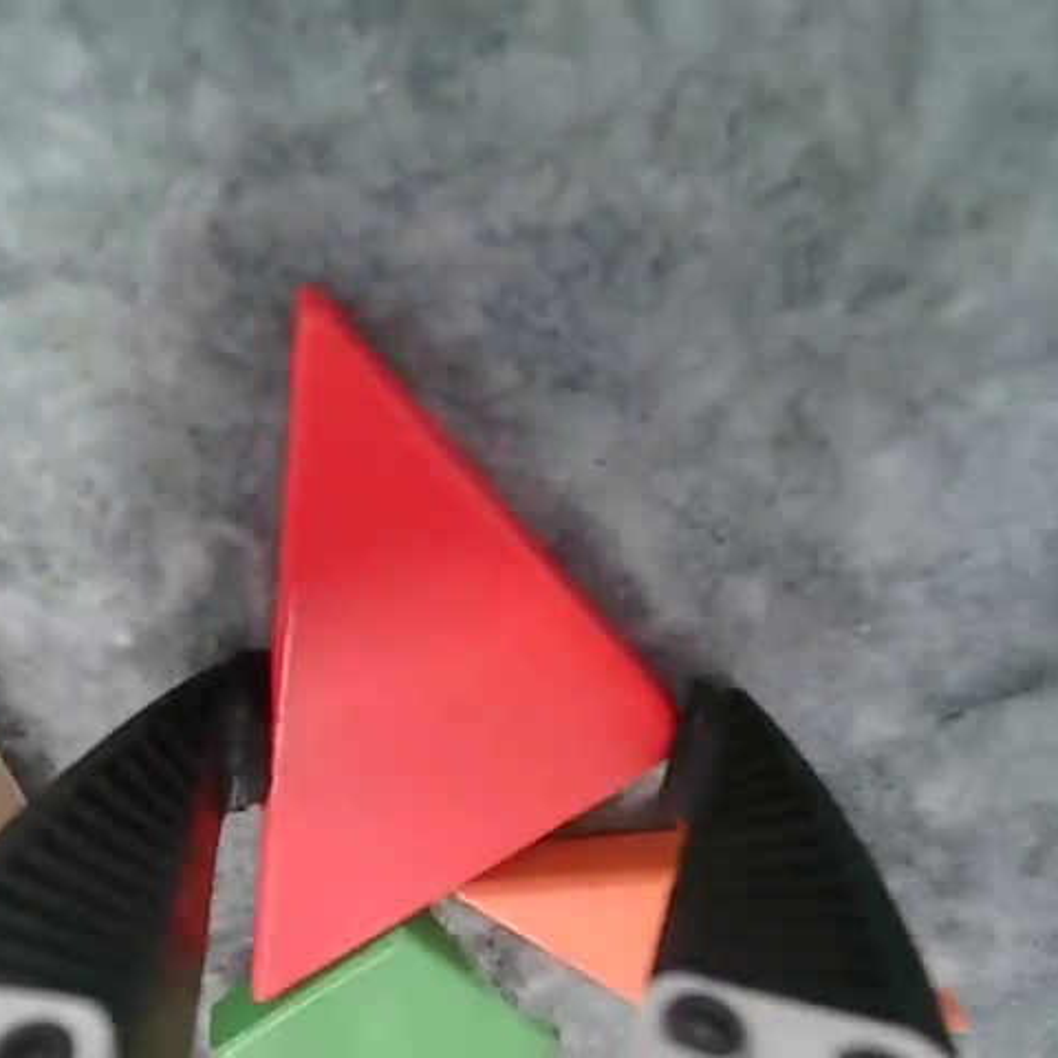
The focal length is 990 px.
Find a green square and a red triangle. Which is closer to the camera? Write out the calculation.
Green square: pixel (406, 997), depth ≈ 13.2 cm
Red triangle: pixel (463, 706), depth ≈ 10.7 cm
Comparison: 10.7 < 13.2
Closer to the camera: red triangle
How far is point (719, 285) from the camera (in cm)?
8.8
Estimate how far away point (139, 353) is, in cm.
9.2
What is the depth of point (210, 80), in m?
0.08
